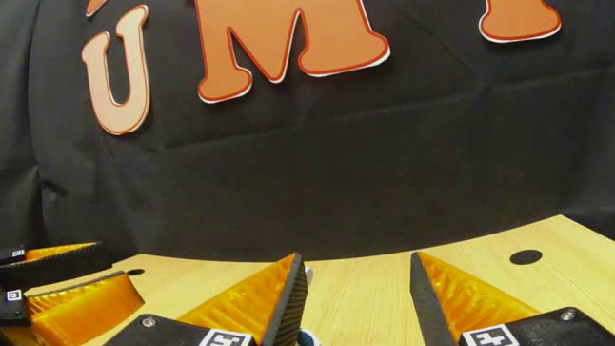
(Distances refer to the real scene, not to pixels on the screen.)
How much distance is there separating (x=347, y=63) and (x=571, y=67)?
1.331 feet

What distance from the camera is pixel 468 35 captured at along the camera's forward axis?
0.388 m

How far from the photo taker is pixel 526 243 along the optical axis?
0.404 metres

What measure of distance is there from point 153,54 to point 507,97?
69.9 centimetres

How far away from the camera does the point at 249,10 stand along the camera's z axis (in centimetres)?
46.5

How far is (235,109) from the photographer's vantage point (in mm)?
543

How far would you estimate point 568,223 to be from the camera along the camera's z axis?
39.8cm

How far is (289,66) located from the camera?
487mm

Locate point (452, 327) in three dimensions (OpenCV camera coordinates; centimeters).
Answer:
(4.5, 6.1, 8.2)

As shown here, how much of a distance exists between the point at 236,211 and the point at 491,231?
0.506 meters

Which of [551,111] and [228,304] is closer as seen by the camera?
[228,304]

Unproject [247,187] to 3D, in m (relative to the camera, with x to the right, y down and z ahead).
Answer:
(-0.119, 0.034, 0.594)

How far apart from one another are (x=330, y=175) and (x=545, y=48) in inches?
18.09

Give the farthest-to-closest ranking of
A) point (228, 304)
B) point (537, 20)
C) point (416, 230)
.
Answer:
1. point (416, 230)
2. point (537, 20)
3. point (228, 304)

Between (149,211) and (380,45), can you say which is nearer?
(380,45)

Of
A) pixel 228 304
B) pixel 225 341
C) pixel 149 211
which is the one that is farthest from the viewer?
pixel 149 211

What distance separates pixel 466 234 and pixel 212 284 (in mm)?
504

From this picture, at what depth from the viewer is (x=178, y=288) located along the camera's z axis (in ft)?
1.802

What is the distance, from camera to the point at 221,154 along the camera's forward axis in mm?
584

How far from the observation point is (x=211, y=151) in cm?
58.7

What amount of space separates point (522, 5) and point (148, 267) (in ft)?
3.357

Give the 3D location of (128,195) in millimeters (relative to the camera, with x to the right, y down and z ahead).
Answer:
(-474, 87, 710)
